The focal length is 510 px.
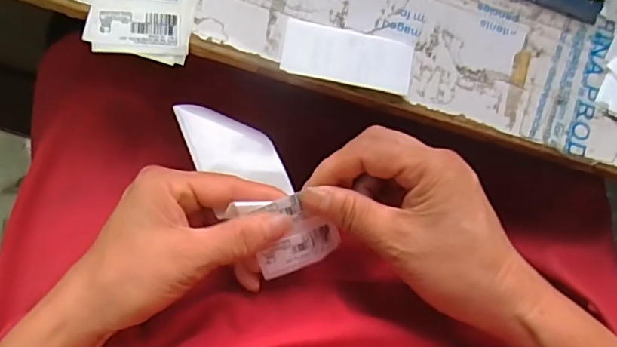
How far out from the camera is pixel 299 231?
0.975ft

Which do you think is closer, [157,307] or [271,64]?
[157,307]

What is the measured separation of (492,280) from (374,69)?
13.8 cm

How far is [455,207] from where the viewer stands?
0.252 m

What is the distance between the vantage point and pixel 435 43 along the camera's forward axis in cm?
31.8

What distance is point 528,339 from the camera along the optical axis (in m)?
0.247

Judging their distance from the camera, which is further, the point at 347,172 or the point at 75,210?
the point at 75,210

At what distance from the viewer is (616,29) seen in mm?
332

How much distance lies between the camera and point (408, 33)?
0.314 metres

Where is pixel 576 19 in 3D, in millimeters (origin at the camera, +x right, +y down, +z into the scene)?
(177, -101, 333)

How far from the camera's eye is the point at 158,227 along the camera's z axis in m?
0.261

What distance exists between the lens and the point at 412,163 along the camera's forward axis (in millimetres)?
263

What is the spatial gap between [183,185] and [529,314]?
0.188 m

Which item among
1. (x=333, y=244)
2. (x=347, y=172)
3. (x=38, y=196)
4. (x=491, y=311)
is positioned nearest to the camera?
(x=491, y=311)

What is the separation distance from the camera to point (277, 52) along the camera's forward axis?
11.84 inches

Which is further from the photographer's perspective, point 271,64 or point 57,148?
point 57,148

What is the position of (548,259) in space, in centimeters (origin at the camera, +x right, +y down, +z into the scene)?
(17.3, 6.2, 36.4)

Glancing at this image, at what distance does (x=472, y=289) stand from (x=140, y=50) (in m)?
0.220

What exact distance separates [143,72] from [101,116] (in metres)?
0.043

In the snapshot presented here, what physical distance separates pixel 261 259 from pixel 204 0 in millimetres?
156

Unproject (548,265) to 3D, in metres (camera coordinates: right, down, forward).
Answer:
(0.171, 0.066, 0.360)

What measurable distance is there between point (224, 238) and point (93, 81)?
0.552 feet

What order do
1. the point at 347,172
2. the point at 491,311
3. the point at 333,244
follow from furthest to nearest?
the point at 333,244, the point at 347,172, the point at 491,311
